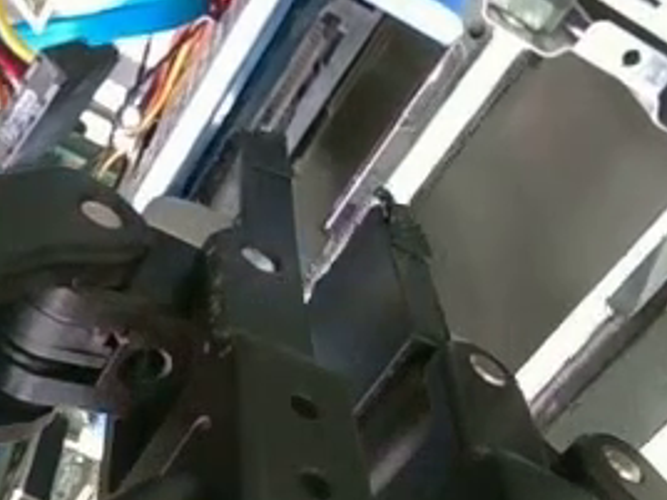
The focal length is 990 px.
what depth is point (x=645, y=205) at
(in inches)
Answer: approximately 8.4 inches
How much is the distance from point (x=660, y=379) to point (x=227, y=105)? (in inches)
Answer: approximately 3.7 inches
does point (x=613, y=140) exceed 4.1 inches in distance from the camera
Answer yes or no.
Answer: yes
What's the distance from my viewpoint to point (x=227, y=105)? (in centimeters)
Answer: approximately 18.4 centimeters
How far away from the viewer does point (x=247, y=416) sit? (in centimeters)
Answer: approximately 8.4 centimeters
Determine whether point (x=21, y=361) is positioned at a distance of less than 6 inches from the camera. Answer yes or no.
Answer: yes
